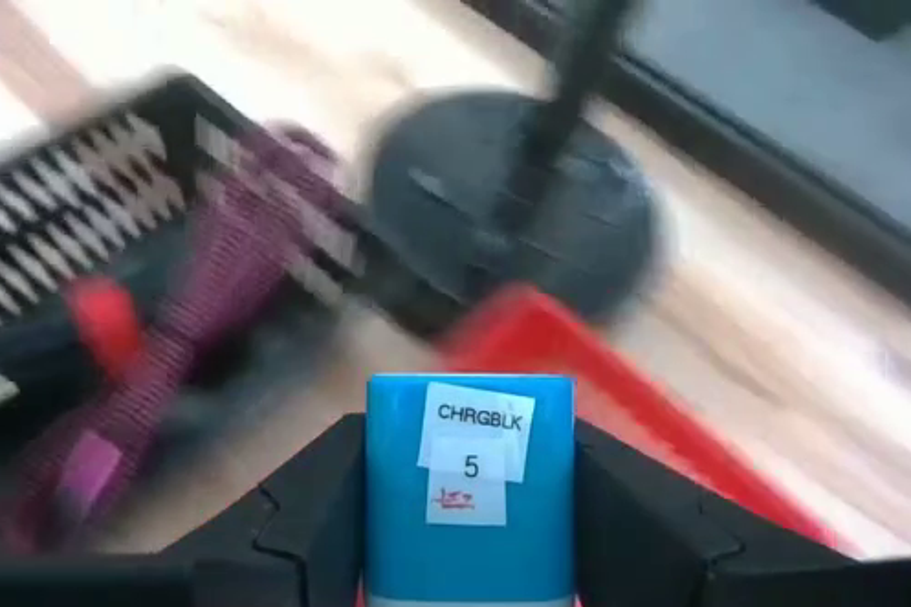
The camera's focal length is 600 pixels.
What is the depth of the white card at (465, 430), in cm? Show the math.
Real span ≈ 1.5 cm
Edges: (423, 423), (526, 440)
Apparent span = √((526 - 423)² + (440 - 423)²) = 104 px
Distance = focal length · real span / apparent span = 600 · 1.5 / 104 = 8.7 cm
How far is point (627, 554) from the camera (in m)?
0.075
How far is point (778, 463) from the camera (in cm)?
22.9
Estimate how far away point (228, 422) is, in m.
0.191
